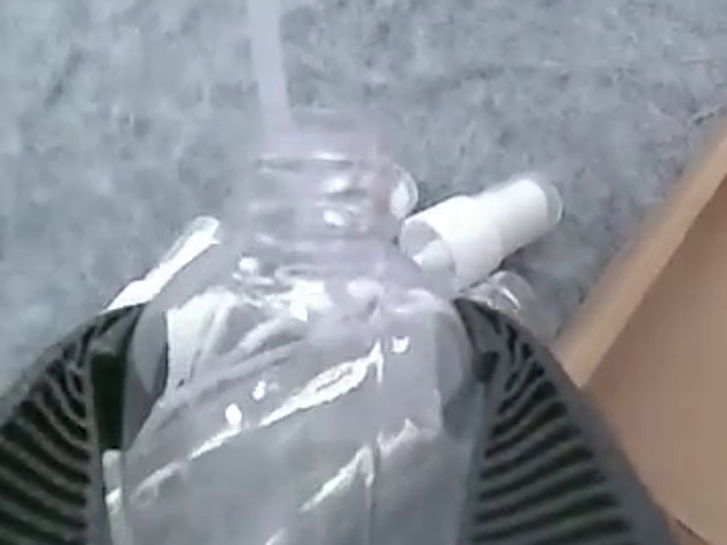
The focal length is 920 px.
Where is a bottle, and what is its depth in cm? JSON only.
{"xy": [297, 443], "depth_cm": 11.5}
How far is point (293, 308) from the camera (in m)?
0.120
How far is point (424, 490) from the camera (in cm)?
11.6
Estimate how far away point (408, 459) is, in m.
0.116
